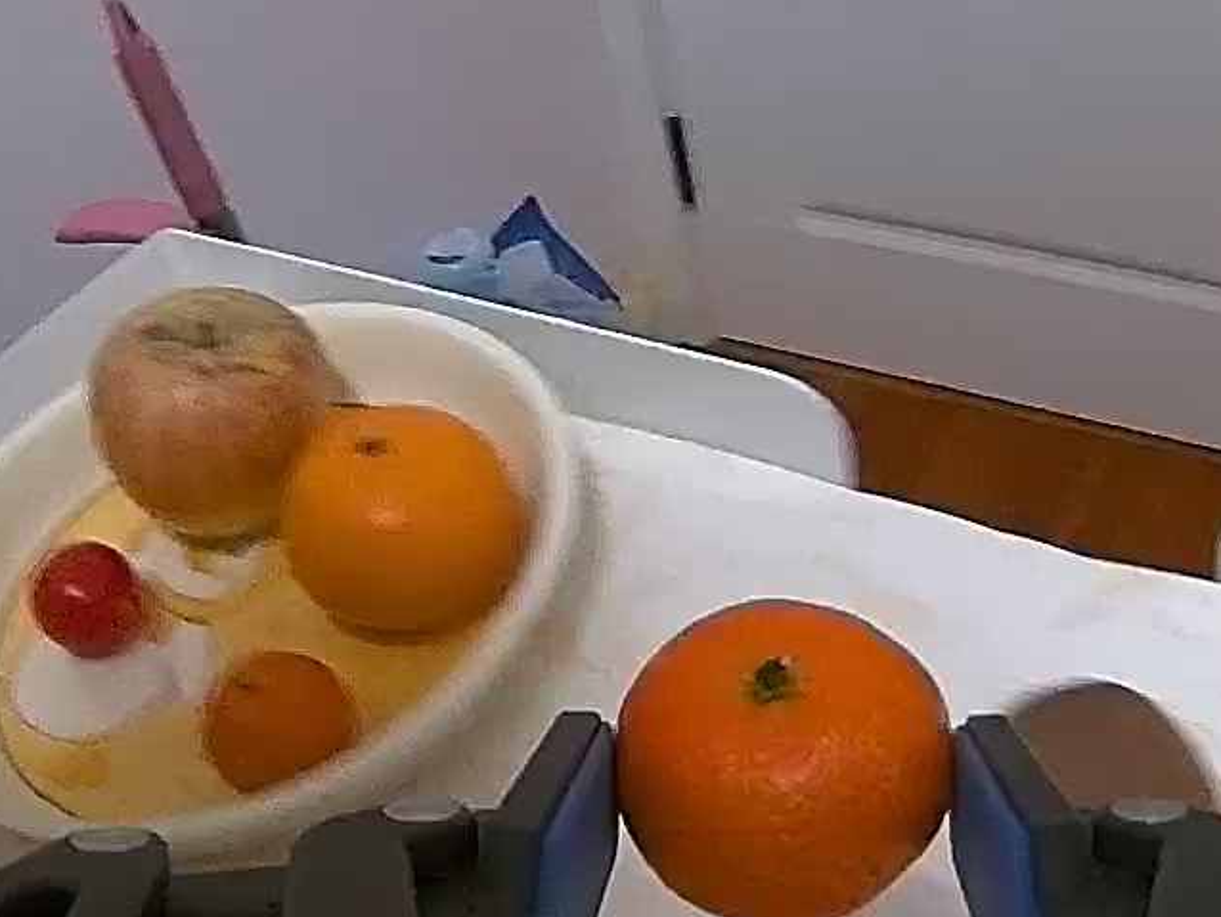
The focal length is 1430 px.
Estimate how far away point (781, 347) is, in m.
1.67
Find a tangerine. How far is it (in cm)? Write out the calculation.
Position in the image: (397, 523)
Edges: (282, 519), (523, 519)
Apparent size = 523 - 282 = 241 px
Actual size: about 6.2 cm
Depth = focal length * actual size / apparent size = 1430 * 6.2 / 241 = 36.8 cm
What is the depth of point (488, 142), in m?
1.37
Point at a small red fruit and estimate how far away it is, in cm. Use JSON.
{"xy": [88, 602], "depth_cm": 35.5}
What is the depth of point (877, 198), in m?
1.47
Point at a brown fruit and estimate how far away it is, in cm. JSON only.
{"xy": [205, 395], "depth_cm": 36.2}
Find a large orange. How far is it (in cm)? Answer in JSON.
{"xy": [779, 749], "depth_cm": 13.2}
